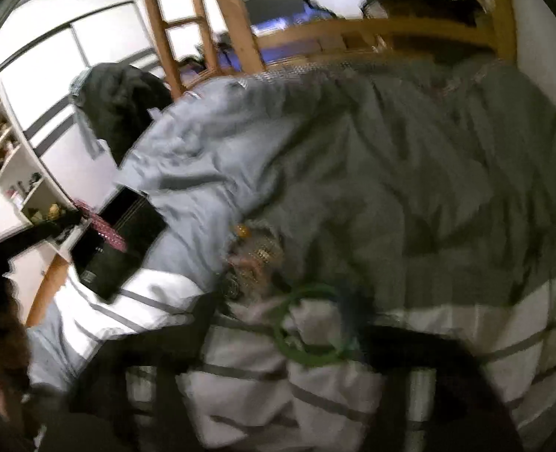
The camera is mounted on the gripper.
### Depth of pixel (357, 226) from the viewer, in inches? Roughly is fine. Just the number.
9

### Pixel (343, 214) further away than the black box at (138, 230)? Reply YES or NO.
NO

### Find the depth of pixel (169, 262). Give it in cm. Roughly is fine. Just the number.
28

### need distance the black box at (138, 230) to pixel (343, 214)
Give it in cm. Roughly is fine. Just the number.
30

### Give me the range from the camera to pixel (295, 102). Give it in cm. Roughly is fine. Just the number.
41

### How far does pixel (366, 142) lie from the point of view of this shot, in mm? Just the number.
303

